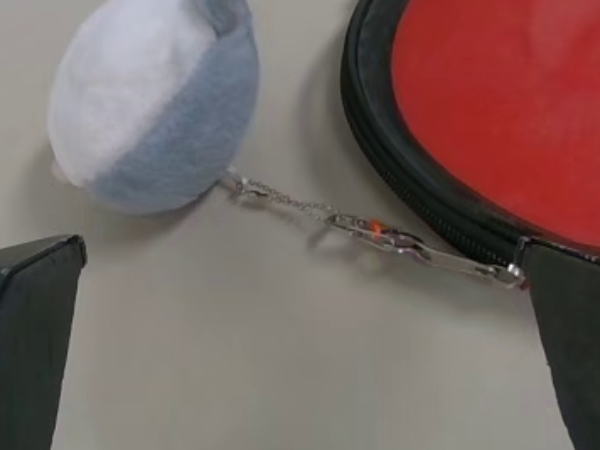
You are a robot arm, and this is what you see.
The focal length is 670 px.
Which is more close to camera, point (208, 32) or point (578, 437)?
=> point (578, 437)
